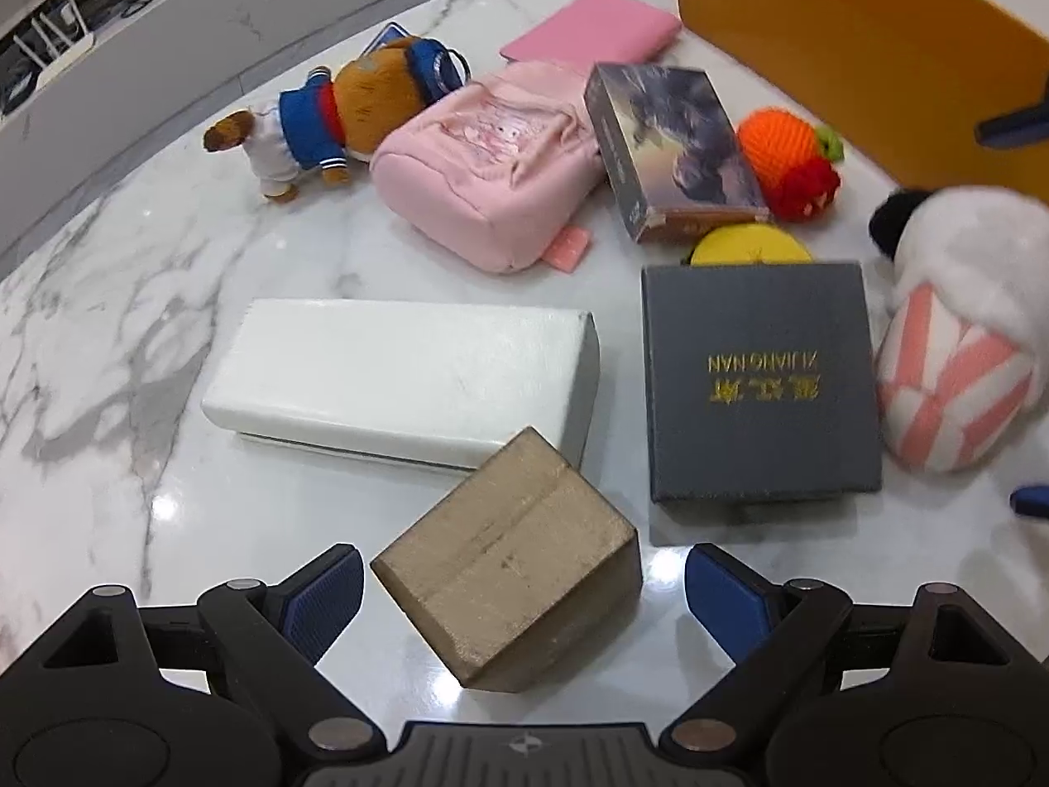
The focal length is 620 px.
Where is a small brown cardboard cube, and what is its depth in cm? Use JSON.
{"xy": [511, 570], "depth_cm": 15.0}
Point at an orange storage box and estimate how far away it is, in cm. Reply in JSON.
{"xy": [879, 18], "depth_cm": 19.7}
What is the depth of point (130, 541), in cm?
24.8
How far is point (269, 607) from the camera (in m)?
0.096
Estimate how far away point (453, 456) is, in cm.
21.1
